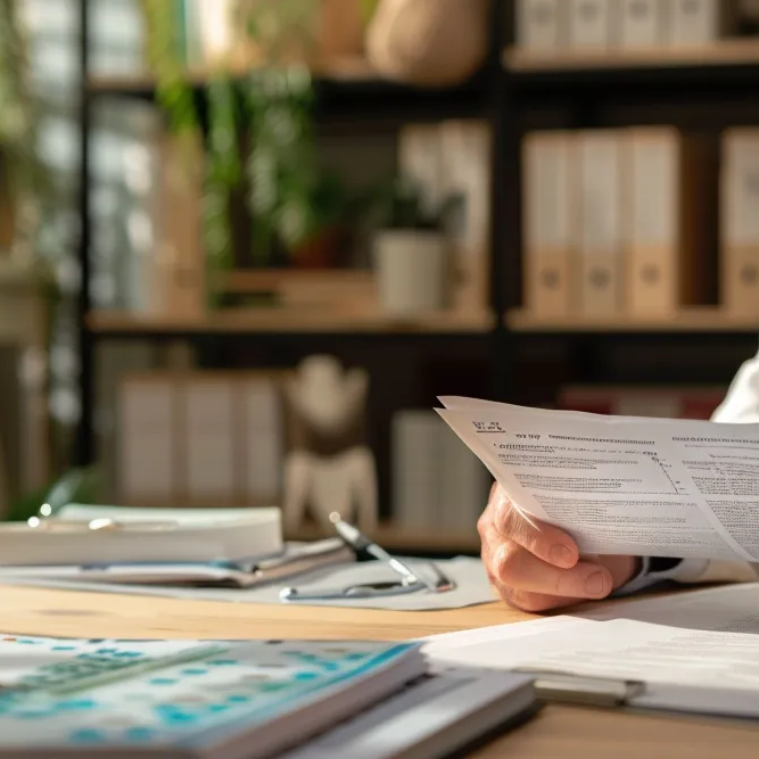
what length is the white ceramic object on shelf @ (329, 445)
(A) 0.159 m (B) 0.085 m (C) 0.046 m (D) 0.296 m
(A)
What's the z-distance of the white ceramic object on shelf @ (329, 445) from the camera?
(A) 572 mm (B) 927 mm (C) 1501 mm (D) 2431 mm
(D)
